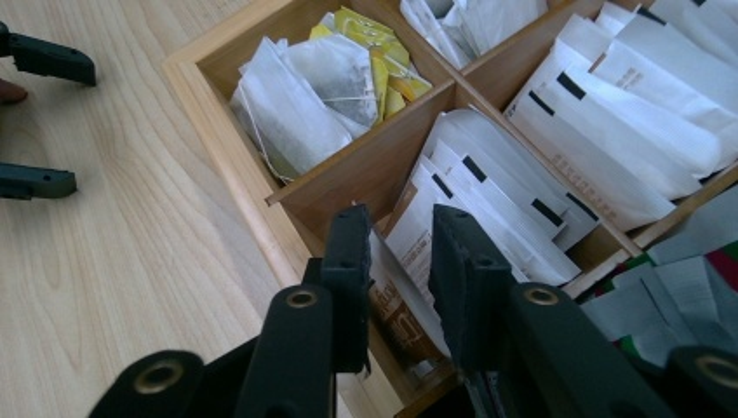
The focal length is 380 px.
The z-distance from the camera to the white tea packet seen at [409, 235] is 0.133 m.
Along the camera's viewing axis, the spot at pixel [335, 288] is 0.072 m out.
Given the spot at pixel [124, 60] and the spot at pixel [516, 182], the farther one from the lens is the spot at pixel [124, 60].
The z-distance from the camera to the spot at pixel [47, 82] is 0.263 m.
